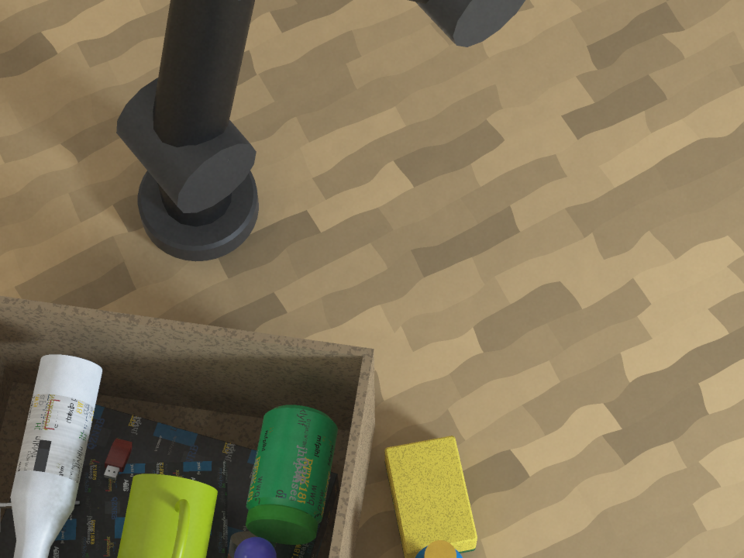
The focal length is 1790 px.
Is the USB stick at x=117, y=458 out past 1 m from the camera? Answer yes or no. Yes.
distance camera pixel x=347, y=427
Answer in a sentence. It's roughly 1.88 m from the lens.
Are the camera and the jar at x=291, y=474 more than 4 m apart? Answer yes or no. No.
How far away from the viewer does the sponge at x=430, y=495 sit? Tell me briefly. 1.82 m from the camera.
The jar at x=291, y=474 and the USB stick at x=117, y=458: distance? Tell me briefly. 0.18 m or so.
